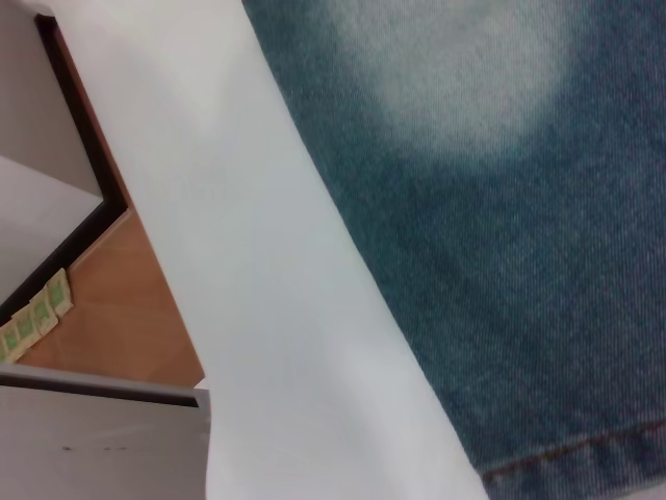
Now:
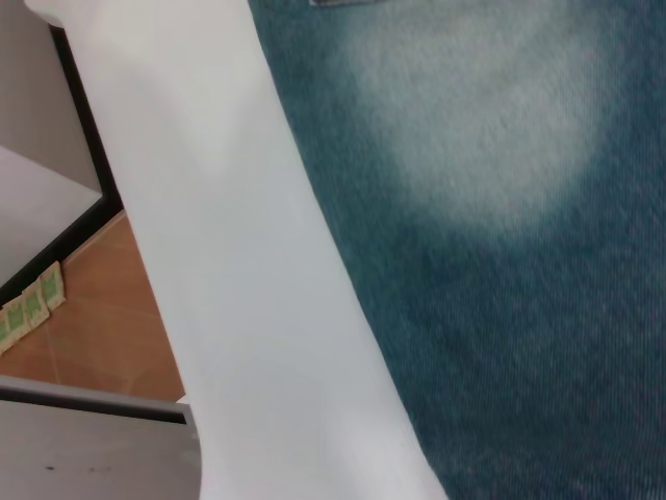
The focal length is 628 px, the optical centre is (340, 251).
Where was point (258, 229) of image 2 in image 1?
[251, 180]
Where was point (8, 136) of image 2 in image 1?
[7, 146]
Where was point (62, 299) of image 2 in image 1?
[70, 305]
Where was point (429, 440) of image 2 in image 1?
[423, 354]
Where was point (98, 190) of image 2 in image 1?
[99, 194]
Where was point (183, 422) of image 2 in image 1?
[196, 405]
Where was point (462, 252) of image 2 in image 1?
[446, 179]
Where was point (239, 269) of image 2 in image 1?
[236, 219]
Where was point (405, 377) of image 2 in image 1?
[398, 300]
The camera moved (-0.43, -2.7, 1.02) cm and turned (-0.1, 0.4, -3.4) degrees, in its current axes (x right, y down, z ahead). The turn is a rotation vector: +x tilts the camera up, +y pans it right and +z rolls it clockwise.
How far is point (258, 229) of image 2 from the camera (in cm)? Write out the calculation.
Match in image 1: (251, 180)
Lens distortion: small
Corrected for the turn = (251, 180) rotated by (0.1, -0.4, 3.4) degrees = (251, 174)
Parallax in y = 174 - 229 = -55 px
Pixels from centre = 174 - 251 = -77 px
Depth = (focal length * move down - pixels from centre * move ahead) / parallax = (628 * (-2.7) - (-77) * 1.02) / (-55) = (-1695.6 - (-78.54)) / (-55) = -1617.06 / (-55) = 29.4 cm
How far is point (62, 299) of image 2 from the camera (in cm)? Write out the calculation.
Match in image 1: (70, 305)
Lens distortion: small
Corrected for the turn = (70, 305) rotated by (0.1, -0.4, 3.4) degrees = (62, 288)
Parallax in y = 288 - 299 = -11 px
Pixels from centre = 288 - 251 = 37 px
Depth = (focal length * move down - pixels from centre * move ahead) / parallax = (628 * (-2.7) - 37 * 1.02) / (-11) = (-1695.6 - 37.74) / (-11) = -1733.34 / (-11) = 157.6 cm
